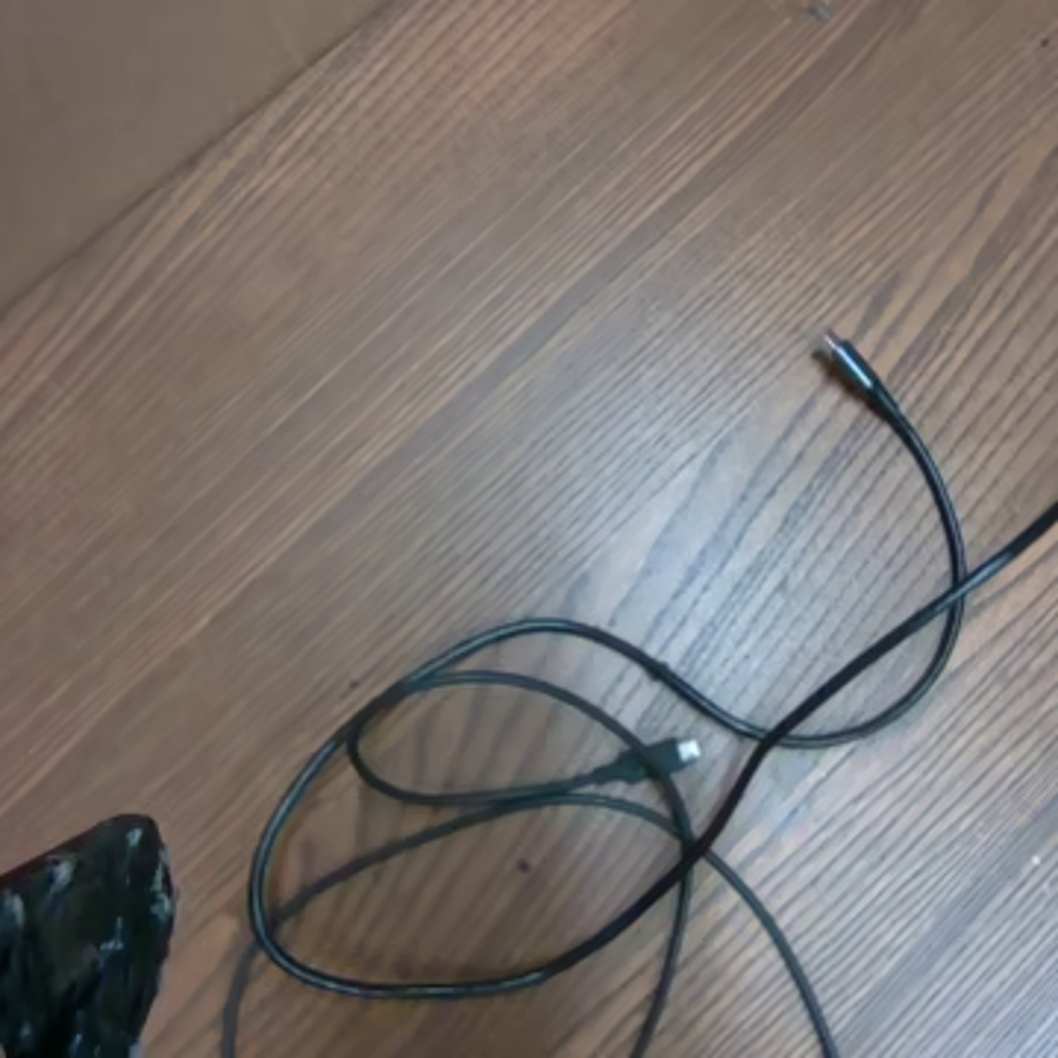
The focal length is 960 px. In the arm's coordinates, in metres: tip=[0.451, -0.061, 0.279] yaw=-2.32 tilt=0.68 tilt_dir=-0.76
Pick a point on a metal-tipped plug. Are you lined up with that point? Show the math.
Metal-tipped plug: pixel (844, 354)
Spot straight below the gripper: (632, 776)
Gap right in the image ≈ 0.088 m
Gap up in the image ≈ 0.172 m
Image right, in the arm's axes = (cos(yaw), sin(yaw)) = (cos(-2.32), sin(-2.32)) = (-0.681, -0.732)
Image up, in the arm's axes = (-sin(yaw), cos(yaw)) = (0.732, -0.681)
Move = gap right × image right + gap up × image up = 0.088 × (-0.681, -0.732) + 0.172 × (0.732, -0.681) = (0.066, -0.182) m
Target = tip + move = (0.451, -0.061) + (0.066, -0.182) = (0.517, -0.243) m
Length of the move = √(0.066² + (-0.182)²) = 0.194 m
Lined up (within 0.02 m)? 0.194 ≥ 0.02, so no
